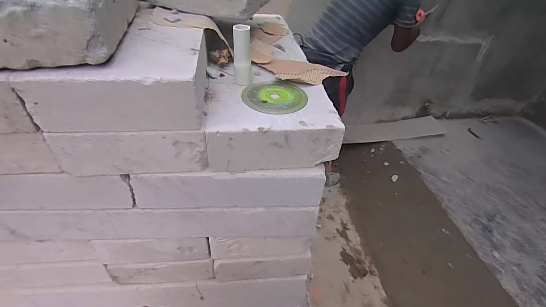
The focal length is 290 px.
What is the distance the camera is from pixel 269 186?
44.7 centimetres

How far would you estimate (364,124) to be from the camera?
2.469 metres

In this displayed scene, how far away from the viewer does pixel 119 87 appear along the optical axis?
332 millimetres

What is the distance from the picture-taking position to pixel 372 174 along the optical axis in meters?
2.099

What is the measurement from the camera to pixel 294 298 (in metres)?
0.673

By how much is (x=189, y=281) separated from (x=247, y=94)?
1.354 feet

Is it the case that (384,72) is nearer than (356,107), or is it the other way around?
(384,72)

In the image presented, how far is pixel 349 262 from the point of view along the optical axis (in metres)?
1.632

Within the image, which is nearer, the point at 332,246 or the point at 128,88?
the point at 128,88

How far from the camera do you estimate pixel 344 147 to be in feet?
7.567

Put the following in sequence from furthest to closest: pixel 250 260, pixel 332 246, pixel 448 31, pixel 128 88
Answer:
pixel 448 31, pixel 332 246, pixel 250 260, pixel 128 88

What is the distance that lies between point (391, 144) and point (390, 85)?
45.5 centimetres

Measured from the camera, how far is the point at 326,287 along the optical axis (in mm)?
1526

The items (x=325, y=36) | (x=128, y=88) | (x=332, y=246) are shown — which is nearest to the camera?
(x=128, y=88)

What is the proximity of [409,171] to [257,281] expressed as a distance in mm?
1734

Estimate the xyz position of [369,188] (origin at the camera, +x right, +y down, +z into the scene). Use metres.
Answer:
(0.677, 0.250, 2.020)

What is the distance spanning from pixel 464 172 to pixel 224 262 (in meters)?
2.002

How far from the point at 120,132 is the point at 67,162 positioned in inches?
3.50

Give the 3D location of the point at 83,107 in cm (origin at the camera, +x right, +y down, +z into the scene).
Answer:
(-22.8, -5.5, 34.5)

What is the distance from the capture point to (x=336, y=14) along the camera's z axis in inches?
54.75

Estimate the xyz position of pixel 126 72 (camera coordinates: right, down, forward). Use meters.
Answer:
(-0.172, -0.095, 0.337)

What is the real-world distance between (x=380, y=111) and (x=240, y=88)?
6.934 feet

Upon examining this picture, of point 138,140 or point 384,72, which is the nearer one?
point 138,140
